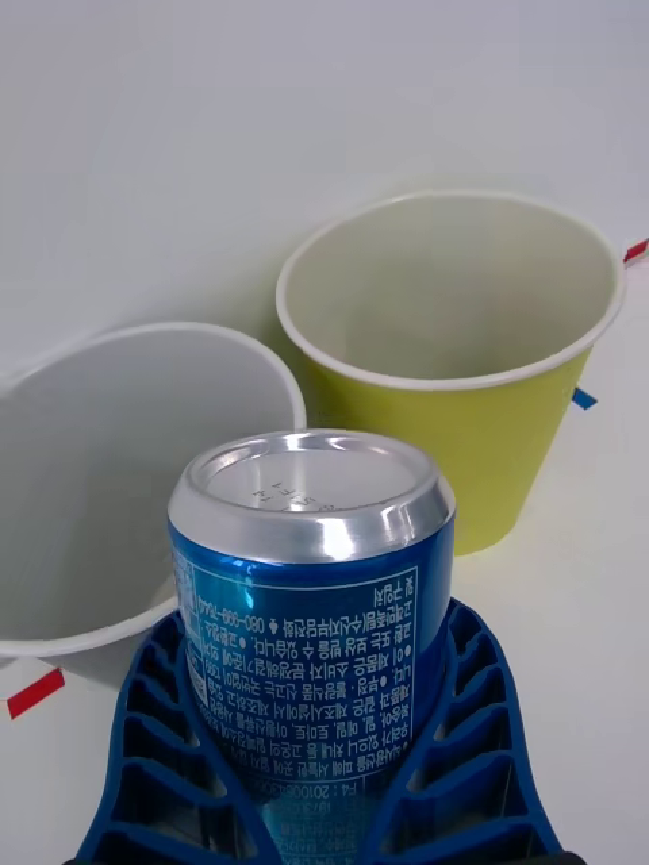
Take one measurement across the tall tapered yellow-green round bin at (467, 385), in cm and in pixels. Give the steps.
Real span ≈ 20.1 cm
Edge pixels: (356, 215), (558, 426)
Span in the image = √((558 − 356)² + (426 − 215)²) = 292 px
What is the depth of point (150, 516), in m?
0.417
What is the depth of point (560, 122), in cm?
44.8
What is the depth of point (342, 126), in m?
0.348
